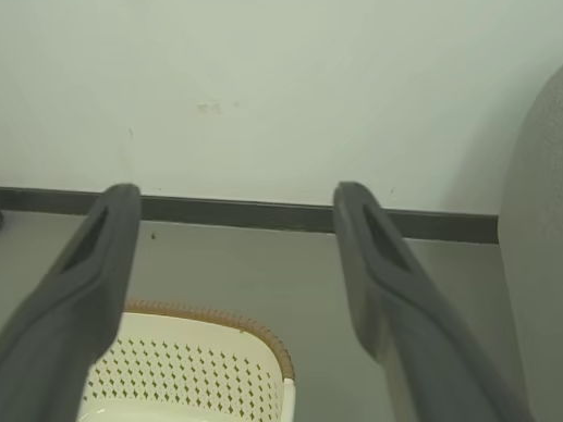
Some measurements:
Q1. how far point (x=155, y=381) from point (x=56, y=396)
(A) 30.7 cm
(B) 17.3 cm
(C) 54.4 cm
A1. C

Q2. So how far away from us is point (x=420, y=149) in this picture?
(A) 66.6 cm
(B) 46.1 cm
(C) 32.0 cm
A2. A

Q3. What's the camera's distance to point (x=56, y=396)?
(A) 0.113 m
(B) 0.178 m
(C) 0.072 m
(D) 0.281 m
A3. C

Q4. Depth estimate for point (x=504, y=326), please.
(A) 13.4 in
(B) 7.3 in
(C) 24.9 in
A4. C

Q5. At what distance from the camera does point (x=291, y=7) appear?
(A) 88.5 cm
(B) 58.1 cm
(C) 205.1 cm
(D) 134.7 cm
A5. B

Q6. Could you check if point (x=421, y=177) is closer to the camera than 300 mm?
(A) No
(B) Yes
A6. A

